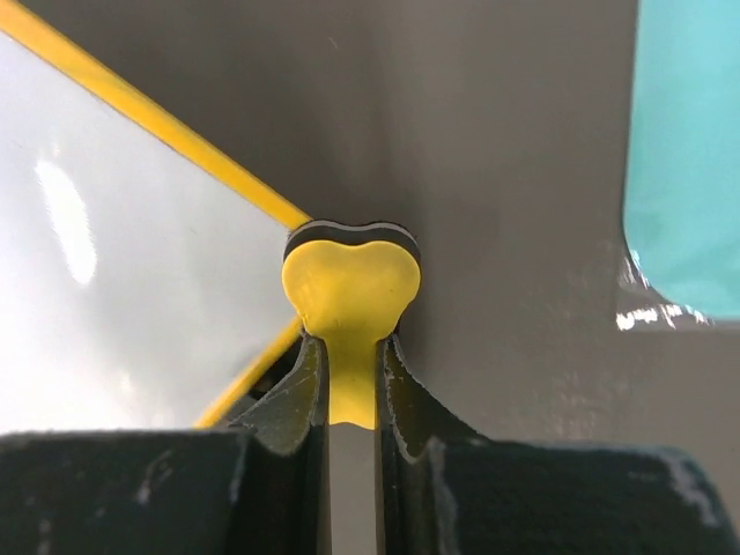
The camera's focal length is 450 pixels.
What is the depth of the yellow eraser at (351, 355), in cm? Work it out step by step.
Physical size ≈ 5.7 cm
Edge pixels: (351, 245), (351, 423)
Size in the image = 423 - 245 = 178 px
Distance = focal length * physical size / size in the image = 450 * 5.7 / 178 = 14.4 cm
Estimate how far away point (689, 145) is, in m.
0.144
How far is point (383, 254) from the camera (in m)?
0.133
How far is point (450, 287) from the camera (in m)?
0.164
